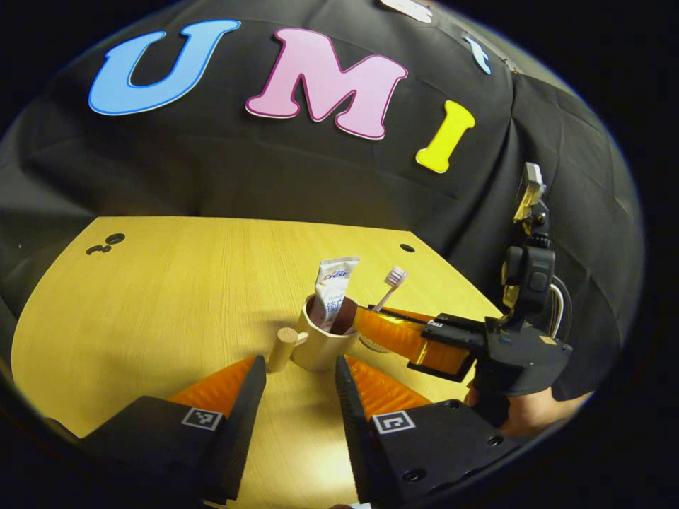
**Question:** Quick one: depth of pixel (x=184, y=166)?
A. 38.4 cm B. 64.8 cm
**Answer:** A.

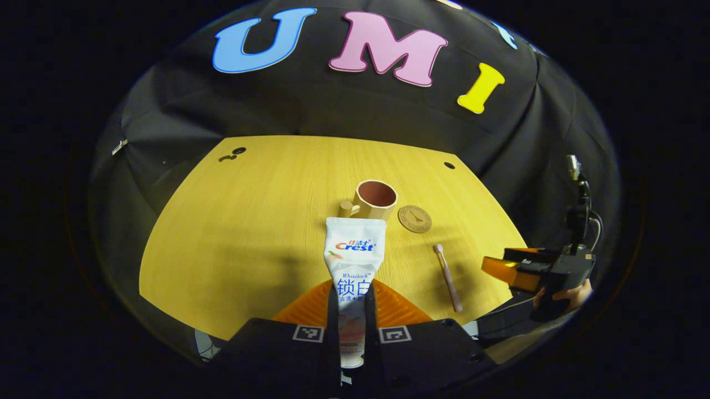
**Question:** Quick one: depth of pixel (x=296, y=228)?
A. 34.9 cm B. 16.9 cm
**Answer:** A.

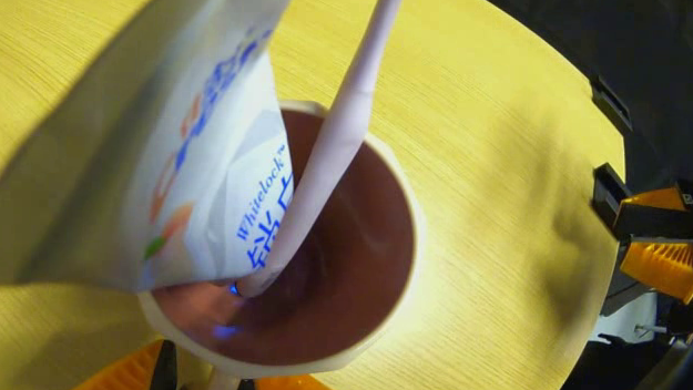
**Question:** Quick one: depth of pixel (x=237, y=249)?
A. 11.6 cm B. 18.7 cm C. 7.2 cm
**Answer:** C.

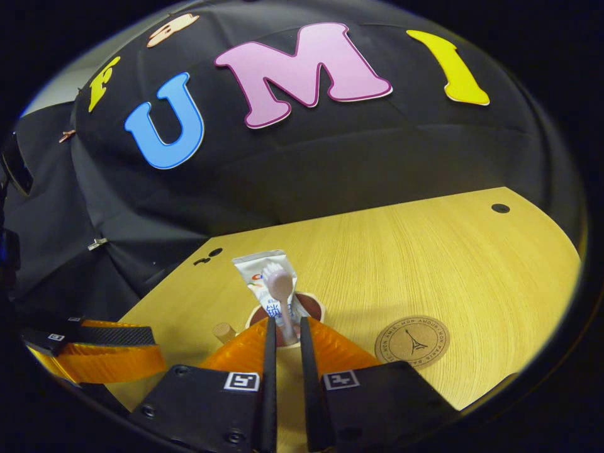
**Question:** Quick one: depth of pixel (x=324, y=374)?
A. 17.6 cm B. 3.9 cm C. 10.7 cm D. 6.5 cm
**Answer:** D.

